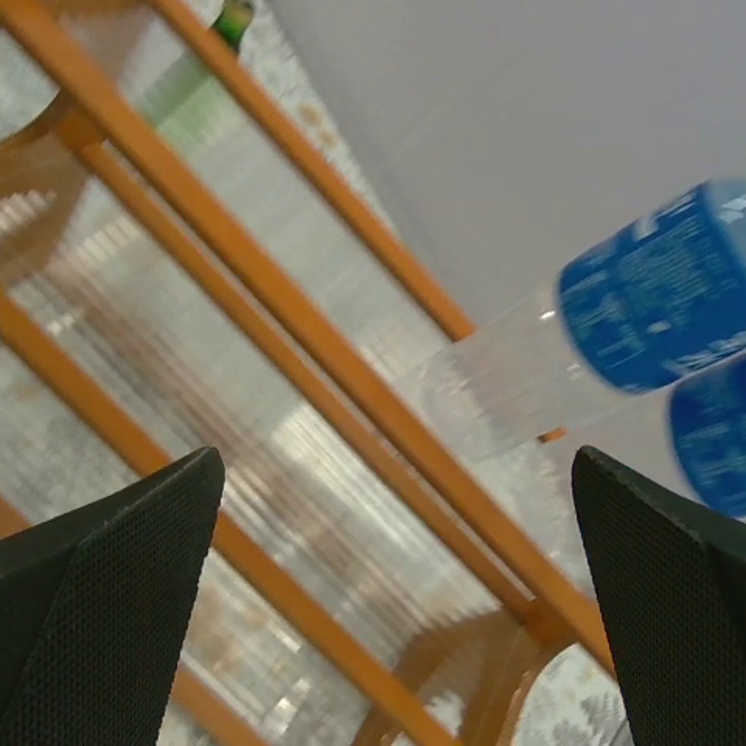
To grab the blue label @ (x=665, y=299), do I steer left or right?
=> right
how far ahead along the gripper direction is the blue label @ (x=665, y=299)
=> Still 0.080 meters.
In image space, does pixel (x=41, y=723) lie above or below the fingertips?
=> Pixel (x=41, y=723) appears below the fingertips in the 2D image.
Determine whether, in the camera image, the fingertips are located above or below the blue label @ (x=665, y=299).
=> The fingertips appear below the blue label @ (x=665, y=299) in the camera image.
